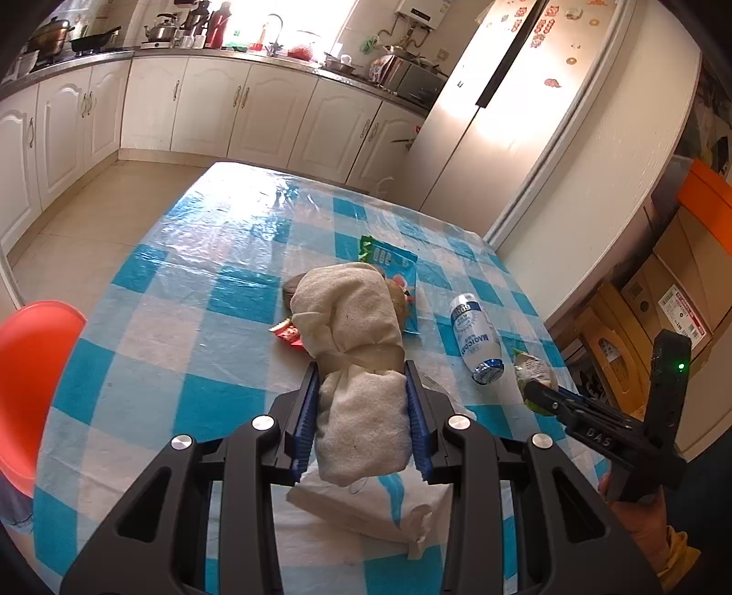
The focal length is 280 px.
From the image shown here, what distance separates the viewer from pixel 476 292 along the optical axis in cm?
40.1

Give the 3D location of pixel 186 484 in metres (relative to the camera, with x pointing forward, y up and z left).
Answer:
(0.048, -0.045, 0.043)

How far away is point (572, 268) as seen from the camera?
1.333ft

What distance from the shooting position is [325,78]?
122.9 cm

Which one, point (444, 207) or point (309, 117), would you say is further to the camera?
point (309, 117)

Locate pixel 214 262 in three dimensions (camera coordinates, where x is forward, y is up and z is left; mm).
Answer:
(230, 33, 135)

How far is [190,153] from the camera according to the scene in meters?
1.356

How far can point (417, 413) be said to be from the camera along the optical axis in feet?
0.279

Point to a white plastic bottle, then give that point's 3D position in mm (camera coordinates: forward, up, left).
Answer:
[474, 339], at (261, -40, -110)

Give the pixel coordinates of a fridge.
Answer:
(513, 101)

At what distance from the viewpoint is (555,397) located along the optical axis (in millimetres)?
185

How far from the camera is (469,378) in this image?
0.852ft

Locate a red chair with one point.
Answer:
[32, 380]

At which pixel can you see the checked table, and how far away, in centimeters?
[192, 348], 16.7 centimeters

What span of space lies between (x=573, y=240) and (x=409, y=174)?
1.032 m

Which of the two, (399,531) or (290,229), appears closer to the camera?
(399,531)

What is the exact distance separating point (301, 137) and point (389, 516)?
70.67 inches

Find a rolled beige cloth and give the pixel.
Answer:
[357,339]

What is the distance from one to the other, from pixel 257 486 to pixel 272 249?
255mm

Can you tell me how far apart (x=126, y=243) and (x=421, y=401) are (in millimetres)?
1301

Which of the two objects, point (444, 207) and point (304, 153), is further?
point (304, 153)

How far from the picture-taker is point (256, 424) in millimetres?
75
